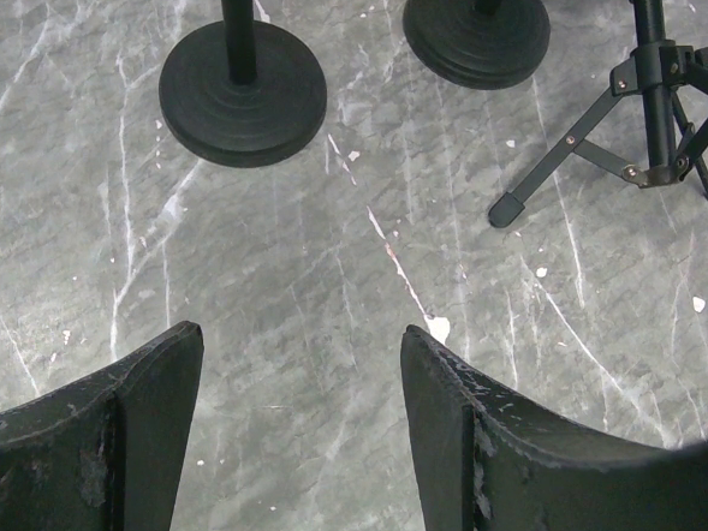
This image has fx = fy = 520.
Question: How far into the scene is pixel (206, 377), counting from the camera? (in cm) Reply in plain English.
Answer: About 28.2cm.

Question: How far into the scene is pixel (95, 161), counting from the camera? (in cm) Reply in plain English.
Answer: The camera is 31.4cm from pixel (95, 161).

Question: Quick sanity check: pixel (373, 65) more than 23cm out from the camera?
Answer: yes

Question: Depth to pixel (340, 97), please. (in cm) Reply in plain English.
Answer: Its depth is about 36.0cm.

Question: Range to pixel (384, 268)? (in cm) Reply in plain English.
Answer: Pixel (384, 268) sits about 32.1cm away.

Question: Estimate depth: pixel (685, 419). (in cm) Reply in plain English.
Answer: 31.9cm, roughly.

